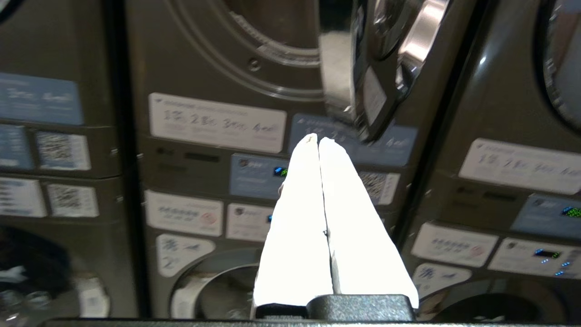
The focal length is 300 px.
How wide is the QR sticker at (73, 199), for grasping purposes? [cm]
Maybe 11.0 cm.
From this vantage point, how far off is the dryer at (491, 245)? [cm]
About 77.9 cm.
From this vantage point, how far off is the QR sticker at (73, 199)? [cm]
73.1 cm or so.
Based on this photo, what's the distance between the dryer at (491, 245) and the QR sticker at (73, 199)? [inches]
Roughly 42.5 in in a straight line.
